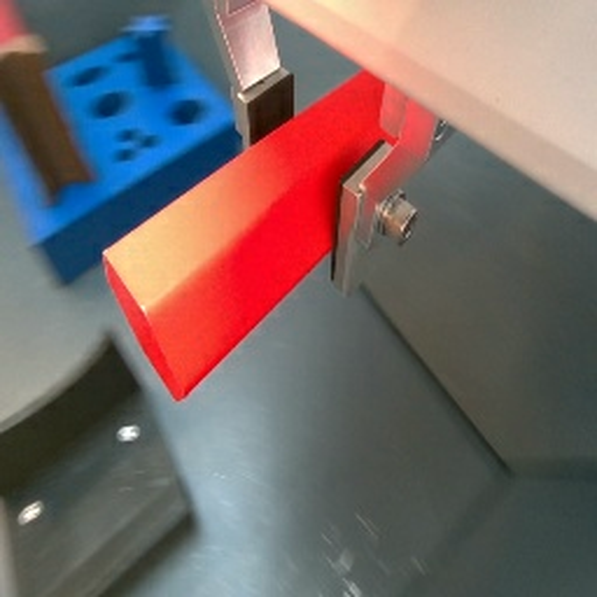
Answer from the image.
What's nearer the camera in this picture, the spot at pixel (26, 194) or the spot at pixel (211, 397)?
The spot at pixel (211, 397), it seems.
Tell me how far it is between the spot at pixel (388, 218) and the spot at pixel (409, 560). Measure in mm.
Roughly 215 millimeters in a straight line.
How big is the depth gap between the spot at pixel (434, 486) and the spot at pixel (299, 211) (mm)?
Looks like 155 millimeters.
The spot at pixel (211, 397) is how far from the spot at pixel (434, 486) (mm)?
Straight line: 188 millimeters.
Straight-line distance, the spot at pixel (26, 194) to the spot at pixel (299, 211) (mm)?
They're about 365 millimeters apart.
Please tell me whether the spot at pixel (388, 218) or the spot at pixel (409, 560) is farther from the camera.
It would be the spot at pixel (409, 560).
